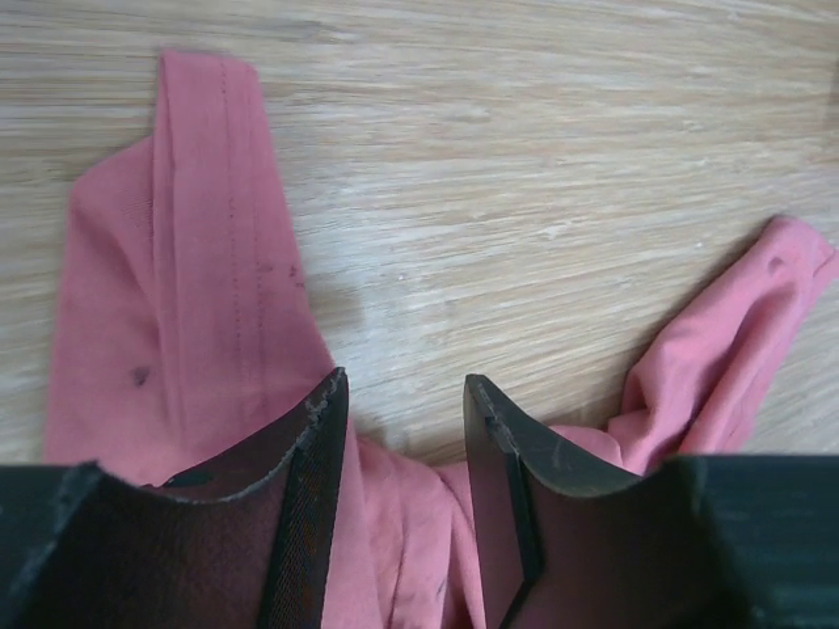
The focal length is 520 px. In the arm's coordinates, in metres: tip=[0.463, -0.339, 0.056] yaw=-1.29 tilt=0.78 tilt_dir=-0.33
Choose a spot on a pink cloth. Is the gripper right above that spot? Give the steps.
Pink cloth: pixel (188, 343)
Going straight down, the gripper lands at: (358, 347)
Offset right in the image: about -0.055 m
Offset up in the image: about 0.014 m
Image right, in the arm's axes = (cos(yaw), sin(yaw)) = (cos(-1.29), sin(-1.29)) = (0.277, -0.961)
Image up, in the arm's axes = (-sin(yaw), cos(yaw)) = (0.961, 0.277)
Move = offset right * image right + offset up * image up = -0.055 * (0.277, -0.961) + 0.014 * (0.961, 0.277) = (-0.002, 0.057) m
New position = tip + move = (0.463, -0.339) + (-0.002, 0.057) = (0.461, -0.282) m
Length of the move = sqrt((-0.002)^2 + 0.057^2) = 0.057 m
Lined up (within 0.02 m)? 0.057 >= 0.02, so no
